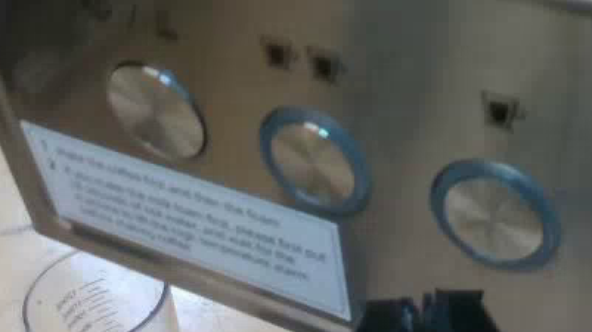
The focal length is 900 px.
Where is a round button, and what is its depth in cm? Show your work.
Position in the image: (151, 102)
Opposite edges: (119, 66), (194, 155)
Size in pixels = sqrt((194 - 119)^2 + (155 - 66)^2) = 116 px
Physical size ≈ 1.9 cm
Distance from the camera = focal length * physical size / size in pixels = 900 * 1.9 / 116 = 14.7 cm
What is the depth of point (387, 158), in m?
0.133
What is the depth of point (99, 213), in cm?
17.9
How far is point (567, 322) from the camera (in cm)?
13.7
